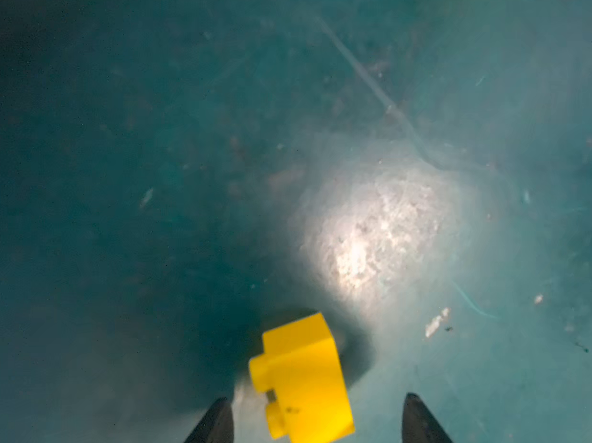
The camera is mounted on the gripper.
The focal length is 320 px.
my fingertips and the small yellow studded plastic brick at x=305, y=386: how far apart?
0.9 centimetres
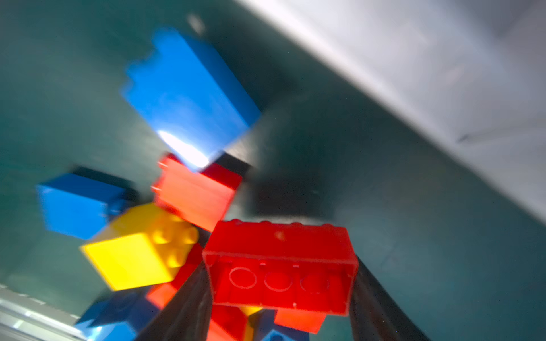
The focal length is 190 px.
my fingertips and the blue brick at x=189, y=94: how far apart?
8.3 centimetres
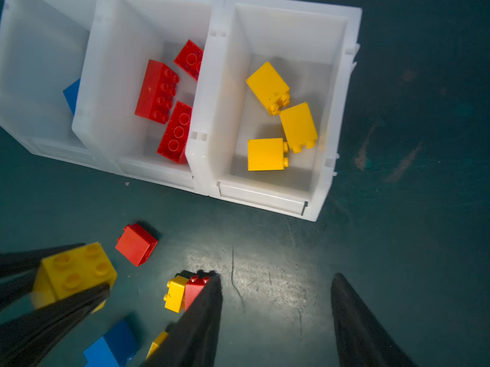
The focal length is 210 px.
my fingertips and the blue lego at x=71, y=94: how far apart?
32.5 centimetres
